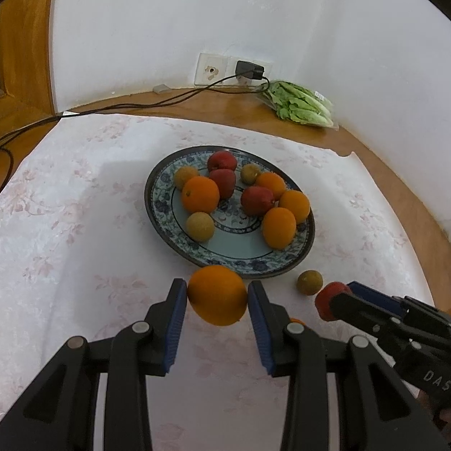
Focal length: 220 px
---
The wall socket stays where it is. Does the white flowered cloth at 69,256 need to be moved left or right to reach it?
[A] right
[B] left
[A] right
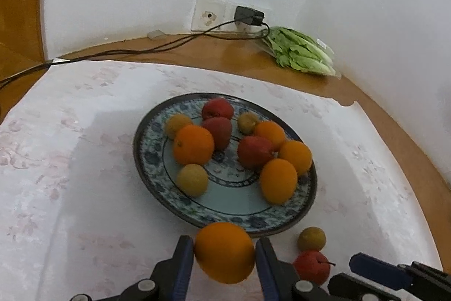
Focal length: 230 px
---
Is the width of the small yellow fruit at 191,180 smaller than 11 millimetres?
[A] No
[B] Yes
[A] No
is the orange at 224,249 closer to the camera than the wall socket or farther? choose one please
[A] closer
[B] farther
[A] closer
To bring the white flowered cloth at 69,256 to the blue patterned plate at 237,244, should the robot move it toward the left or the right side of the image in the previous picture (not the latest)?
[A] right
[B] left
[A] right
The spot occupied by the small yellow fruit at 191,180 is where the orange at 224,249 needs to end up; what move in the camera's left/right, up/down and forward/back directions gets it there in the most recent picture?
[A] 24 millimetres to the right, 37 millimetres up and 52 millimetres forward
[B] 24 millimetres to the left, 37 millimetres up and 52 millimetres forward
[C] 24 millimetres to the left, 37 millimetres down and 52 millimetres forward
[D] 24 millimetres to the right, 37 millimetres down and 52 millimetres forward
[B] 24 millimetres to the left, 37 millimetres up and 52 millimetres forward
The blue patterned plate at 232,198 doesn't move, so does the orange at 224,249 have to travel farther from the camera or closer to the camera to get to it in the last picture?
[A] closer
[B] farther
[B] farther
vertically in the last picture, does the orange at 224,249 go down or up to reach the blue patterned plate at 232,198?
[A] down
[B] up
[B] up
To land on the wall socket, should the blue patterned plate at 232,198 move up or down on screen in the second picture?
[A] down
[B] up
[B] up
